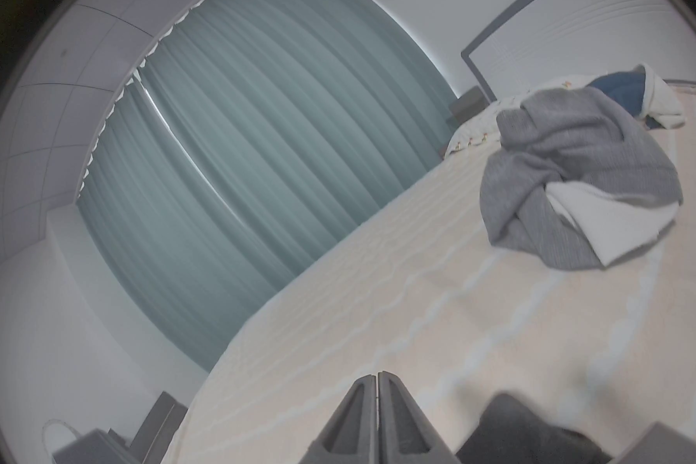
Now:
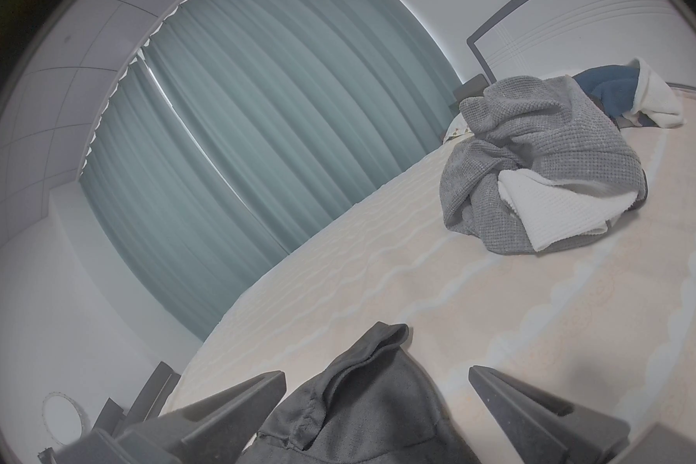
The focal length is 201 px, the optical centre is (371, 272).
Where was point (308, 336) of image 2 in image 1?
[348, 376]
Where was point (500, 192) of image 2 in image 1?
[553, 206]
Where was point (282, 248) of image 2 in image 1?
[286, 273]
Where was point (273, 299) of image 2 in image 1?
[288, 328]
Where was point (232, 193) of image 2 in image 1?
[233, 217]
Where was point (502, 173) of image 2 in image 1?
[550, 185]
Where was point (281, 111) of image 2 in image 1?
[280, 133]
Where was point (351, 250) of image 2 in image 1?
[375, 272]
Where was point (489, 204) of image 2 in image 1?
[546, 219]
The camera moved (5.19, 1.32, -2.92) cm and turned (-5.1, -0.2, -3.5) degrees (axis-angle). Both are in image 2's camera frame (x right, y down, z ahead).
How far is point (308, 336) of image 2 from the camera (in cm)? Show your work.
Same point in image 1: (348, 376)
Lens distortion: too large to triangulate
Estimated depth ~ 25.5 cm
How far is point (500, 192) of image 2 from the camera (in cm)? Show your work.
Same point in image 1: (553, 206)
Lens distortion: too large to triangulate
Estimated depth ~ 16.5 cm
